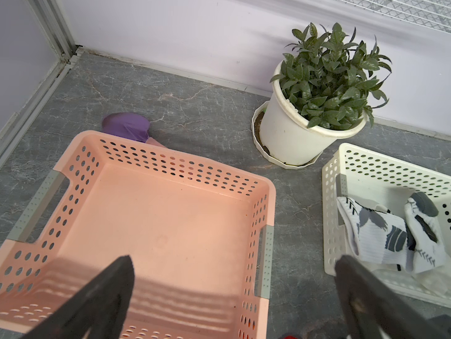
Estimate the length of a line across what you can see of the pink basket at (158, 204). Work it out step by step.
Real size ≈ 30.3 cm
Edge pixels: (13, 228), (271, 244)
Size in pixels = √((271 - 13)² + (244 - 228)²) = 258 px
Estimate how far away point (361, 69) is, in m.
0.312
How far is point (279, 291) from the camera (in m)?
0.328
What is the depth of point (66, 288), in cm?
27.8
